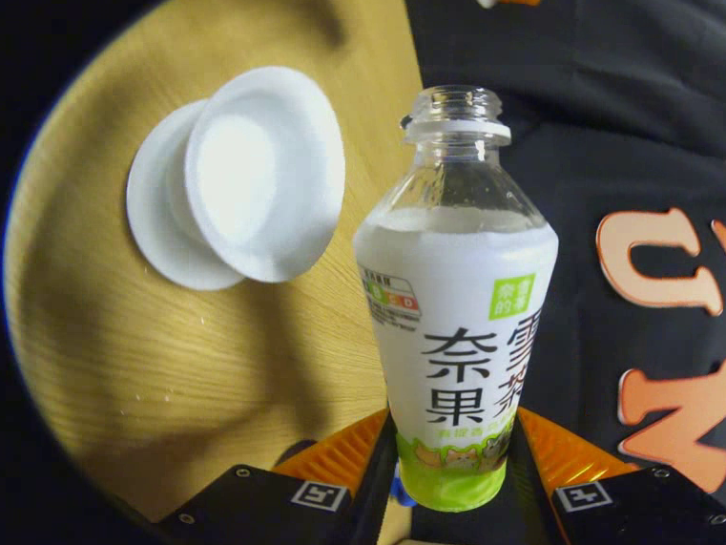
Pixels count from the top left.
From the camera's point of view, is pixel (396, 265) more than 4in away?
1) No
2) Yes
1
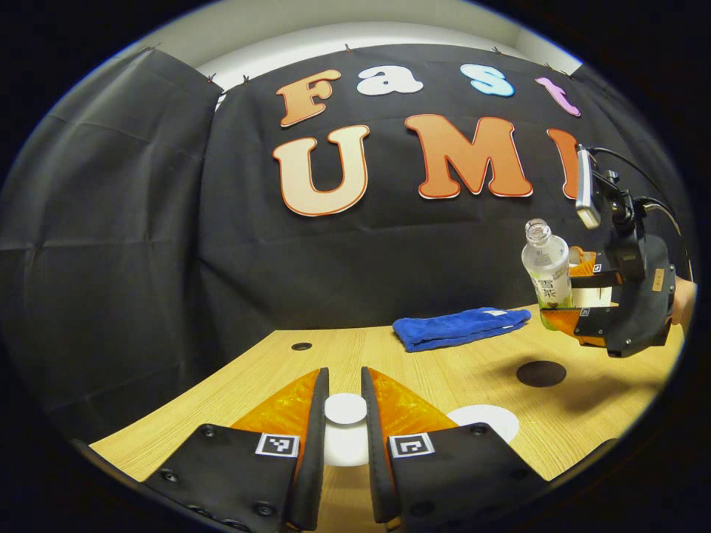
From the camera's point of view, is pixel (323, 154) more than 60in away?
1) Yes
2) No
2
